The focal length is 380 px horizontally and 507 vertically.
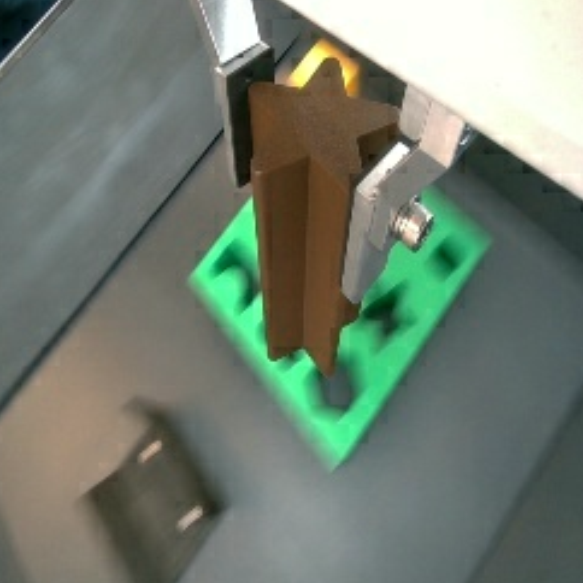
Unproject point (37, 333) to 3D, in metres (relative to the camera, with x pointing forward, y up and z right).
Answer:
(0.490, -0.042, -0.338)

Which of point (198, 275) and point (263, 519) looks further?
point (198, 275)

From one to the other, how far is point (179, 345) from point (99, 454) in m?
0.138

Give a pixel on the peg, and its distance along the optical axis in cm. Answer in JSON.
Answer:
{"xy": [297, 222], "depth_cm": 14.4}

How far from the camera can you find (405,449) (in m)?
0.403

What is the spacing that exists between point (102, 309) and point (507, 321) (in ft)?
1.652

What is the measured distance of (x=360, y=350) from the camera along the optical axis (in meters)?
0.387

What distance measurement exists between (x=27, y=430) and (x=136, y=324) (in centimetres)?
17.3

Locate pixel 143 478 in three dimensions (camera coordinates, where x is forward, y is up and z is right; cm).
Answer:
(43.3, -16.3, -17.3)

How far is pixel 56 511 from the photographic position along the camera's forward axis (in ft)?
1.468

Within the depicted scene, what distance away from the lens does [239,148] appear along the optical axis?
16.1cm

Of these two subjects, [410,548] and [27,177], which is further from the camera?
[27,177]

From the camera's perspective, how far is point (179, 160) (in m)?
0.524

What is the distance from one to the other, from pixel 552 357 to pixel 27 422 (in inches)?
24.93

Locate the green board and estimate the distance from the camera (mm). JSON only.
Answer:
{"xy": [234, 283], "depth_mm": 428}

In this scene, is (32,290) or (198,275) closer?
(198,275)

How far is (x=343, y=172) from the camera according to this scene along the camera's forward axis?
4.85 inches

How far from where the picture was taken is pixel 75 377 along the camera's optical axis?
1.598 feet

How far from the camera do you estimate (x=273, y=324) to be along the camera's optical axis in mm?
176
